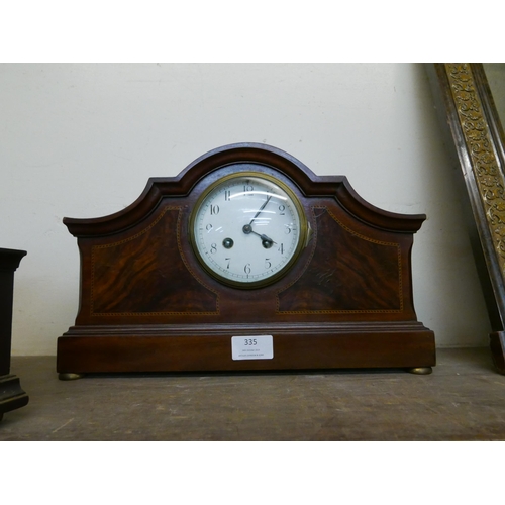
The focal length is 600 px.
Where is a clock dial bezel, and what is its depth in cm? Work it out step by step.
Position in the image: (300, 232)
Edges: (244, 172), (256, 288)
Apparent size = sqrt((256 - 244)^2 + (288 - 172)^2) = 117 px
True size: about 10.7 cm
Depth = focal length * true size / apparent size = 600 * 10.7 / 117 = 54.9 cm
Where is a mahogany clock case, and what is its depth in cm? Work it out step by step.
Position in the image: (208, 313)
Edges: (81, 286), (411, 277)
Apparent size = sqrt((411 - 81)^2 + (286 - 277)^2) = 330 px
True size: about 30.1 cm
Depth = focal length * true size / apparent size = 600 * 30.1 / 330 = 54.7 cm
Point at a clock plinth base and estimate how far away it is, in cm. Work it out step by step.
Position in the image: (220, 352)
Edges: (60, 352), (432, 346)
Apparent size = sqrt((432 - 60)^2 + (352 - 346)^2) = 372 px
True size: about 33.2 cm
Depth = focal length * true size / apparent size = 600 * 33.2 / 372 = 53.5 cm
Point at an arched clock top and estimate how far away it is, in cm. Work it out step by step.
Position in the image: (242, 158)
Edges: (64, 218), (424, 215)
Apparent size = sqrt((424 - 64)^2 + (218 - 215)^2) = 360 px
True size: about 33.2 cm
Depth = focal length * true size / apparent size = 600 * 33.2 / 360 = 55.3 cm
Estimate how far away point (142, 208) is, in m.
0.552
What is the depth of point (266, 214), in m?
0.561
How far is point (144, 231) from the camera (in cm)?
55.4
